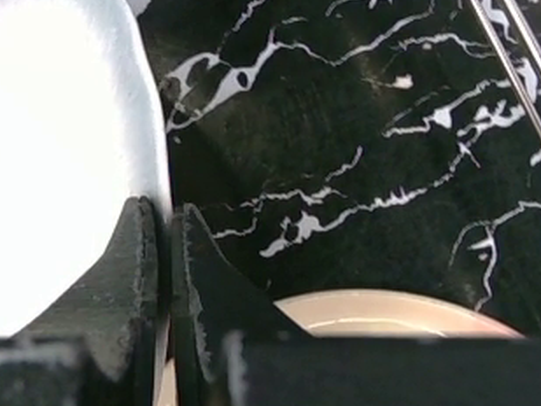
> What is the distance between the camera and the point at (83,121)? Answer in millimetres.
183 millimetres
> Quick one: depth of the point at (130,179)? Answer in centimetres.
16 centimetres
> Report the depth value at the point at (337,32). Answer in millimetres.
290 millimetres
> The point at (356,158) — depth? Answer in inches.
11 inches
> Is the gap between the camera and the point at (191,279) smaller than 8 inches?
Yes
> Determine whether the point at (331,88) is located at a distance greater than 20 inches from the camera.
No
